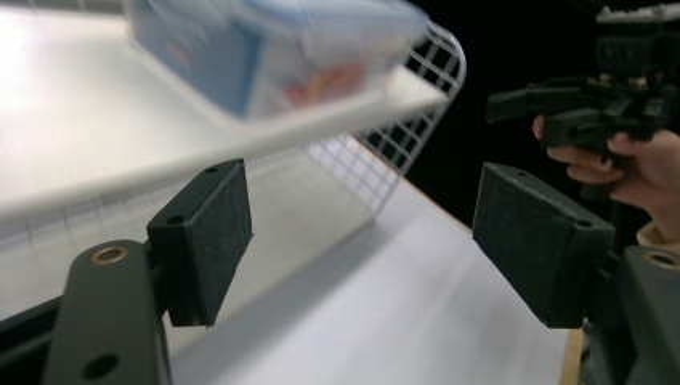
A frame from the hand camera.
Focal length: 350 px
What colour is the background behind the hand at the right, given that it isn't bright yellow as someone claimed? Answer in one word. Black
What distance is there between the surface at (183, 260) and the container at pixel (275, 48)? 0.143 meters
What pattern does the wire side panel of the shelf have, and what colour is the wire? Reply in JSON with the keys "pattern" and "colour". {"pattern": "grid", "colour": "white"}
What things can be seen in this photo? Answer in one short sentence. A white shelf with wire mesh sides, a blue and white box, black gripper jaws, and a hand holding another black gripper are in view.
